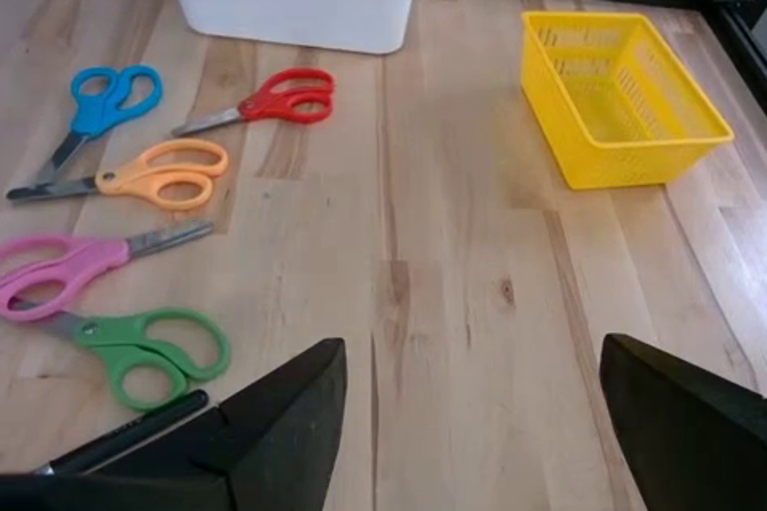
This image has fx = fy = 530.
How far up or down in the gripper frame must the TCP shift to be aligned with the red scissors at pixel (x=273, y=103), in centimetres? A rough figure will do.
Up: 4 cm.
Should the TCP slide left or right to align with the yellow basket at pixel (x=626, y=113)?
Right.
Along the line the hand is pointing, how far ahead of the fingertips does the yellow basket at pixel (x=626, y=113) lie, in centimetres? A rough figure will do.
About 37 cm.
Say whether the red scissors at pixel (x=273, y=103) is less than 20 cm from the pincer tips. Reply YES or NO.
NO.
